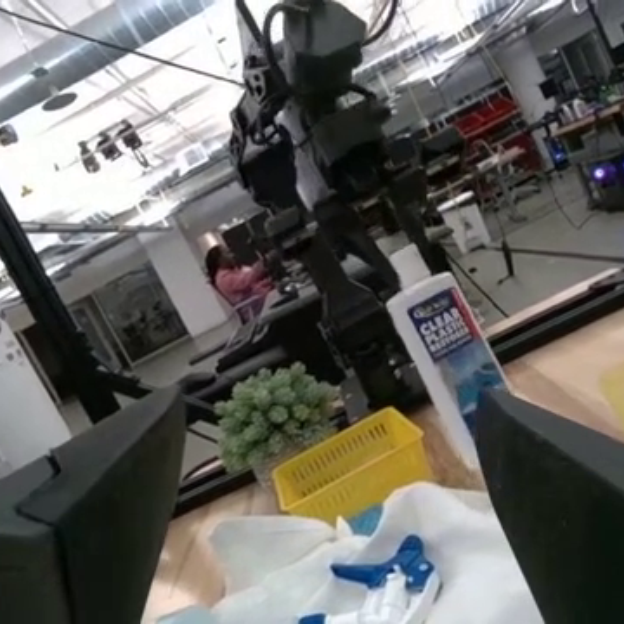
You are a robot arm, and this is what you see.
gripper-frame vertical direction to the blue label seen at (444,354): Down
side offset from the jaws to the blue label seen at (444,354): Right 11.6 cm
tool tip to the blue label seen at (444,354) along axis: 30.5 cm
